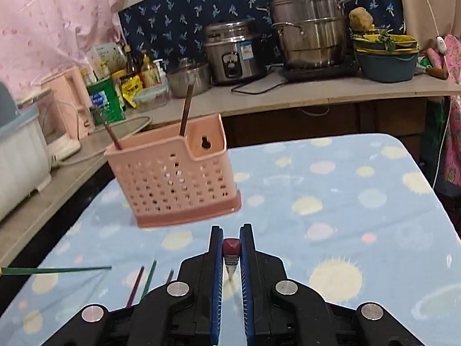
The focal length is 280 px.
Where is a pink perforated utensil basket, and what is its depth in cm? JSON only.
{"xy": [171, 178], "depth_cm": 40.7}
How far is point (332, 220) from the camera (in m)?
0.36
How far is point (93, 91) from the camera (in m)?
0.89
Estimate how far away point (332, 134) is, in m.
0.90
